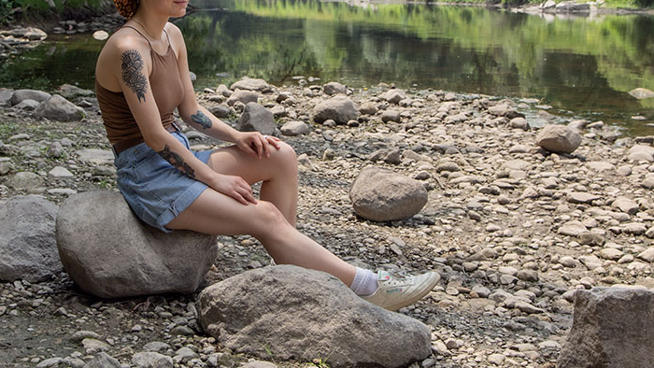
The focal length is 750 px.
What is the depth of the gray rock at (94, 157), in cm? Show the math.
Opposite edges: (76, 154), (113, 158)
Real size ≈ 29.5 cm
Apparent size = √((113 - 76)² + (158 - 154)²) = 37 px
Distance = focal length × real size / apparent size = 750 × 29.5 / 37 = 598.0 cm
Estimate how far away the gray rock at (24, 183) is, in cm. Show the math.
Opposite edges: (7, 182), (45, 184)
Real size ≈ 25.4 cm
Apparent size = √((45 - 7)² + (184 - 182)²) = 38 px
Distance = focal length × real size / apparent size = 750 × 25.4 / 38 = 501.3 cm
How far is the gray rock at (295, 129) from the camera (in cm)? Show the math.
Opposite edges: (279, 129), (310, 129)
Real size ≈ 33.6 cm
Apparent size = 310 - 279 = 31 px
Distance = focal length × real size / apparent size = 750 × 33.6 / 31 = 812.9 cm
